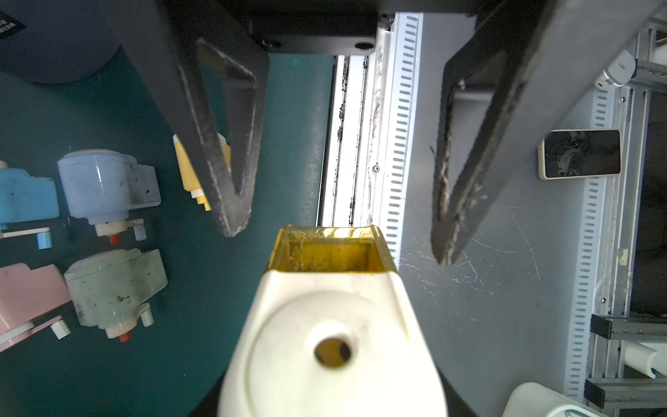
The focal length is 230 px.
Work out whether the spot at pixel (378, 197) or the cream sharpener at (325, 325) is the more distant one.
That would be the spot at pixel (378, 197).
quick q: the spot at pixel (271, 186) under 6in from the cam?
no
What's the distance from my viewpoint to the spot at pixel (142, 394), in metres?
Its depth is about 0.320m.
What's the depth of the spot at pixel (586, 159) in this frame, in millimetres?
397mm, roughly.
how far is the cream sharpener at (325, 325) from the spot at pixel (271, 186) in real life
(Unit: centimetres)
Looks like 29.9cm.
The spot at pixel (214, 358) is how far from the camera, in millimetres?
332mm, roughly.
